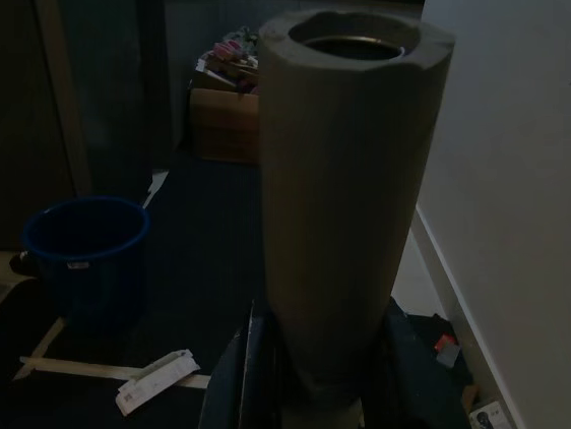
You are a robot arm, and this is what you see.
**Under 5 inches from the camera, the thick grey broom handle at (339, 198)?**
yes

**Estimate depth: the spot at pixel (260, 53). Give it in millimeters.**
62 millimeters or so.

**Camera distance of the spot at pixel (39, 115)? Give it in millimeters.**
The depth is 943 millimeters.

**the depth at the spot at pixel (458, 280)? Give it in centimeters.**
105.3 centimeters from the camera.

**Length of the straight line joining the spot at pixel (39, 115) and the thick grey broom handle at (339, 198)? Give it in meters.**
Straight line: 1.076 meters.

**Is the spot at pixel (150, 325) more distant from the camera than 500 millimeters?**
yes

